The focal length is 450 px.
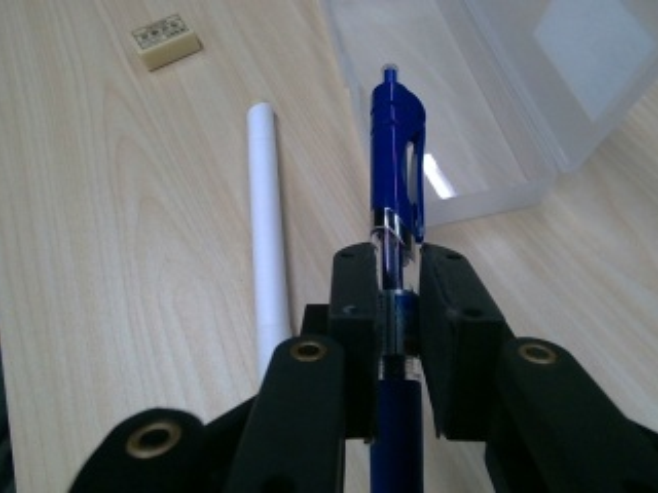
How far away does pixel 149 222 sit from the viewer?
20.3 centimetres

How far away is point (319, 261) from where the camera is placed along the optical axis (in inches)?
7.33

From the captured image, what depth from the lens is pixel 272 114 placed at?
219 mm

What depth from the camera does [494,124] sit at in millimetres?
215

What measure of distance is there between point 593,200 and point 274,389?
0.599ft

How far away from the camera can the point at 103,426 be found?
0.529ft

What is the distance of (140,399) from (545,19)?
0.220 m

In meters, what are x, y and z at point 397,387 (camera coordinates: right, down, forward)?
(0.014, 0.028, 0.087)

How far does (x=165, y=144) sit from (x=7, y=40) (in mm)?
144

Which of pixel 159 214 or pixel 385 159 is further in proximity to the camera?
pixel 159 214

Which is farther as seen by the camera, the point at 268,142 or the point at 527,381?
the point at 268,142

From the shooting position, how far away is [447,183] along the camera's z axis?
0.200 meters

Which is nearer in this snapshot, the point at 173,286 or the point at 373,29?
the point at 173,286

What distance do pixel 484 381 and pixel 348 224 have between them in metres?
0.128

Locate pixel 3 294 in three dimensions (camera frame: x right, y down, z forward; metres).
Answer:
(-0.135, 0.020, 0.191)

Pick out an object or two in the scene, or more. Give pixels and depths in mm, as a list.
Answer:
- blue pen (395, 132): 111 mm

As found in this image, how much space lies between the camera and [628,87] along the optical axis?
145 mm

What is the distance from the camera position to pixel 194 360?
0.170 meters
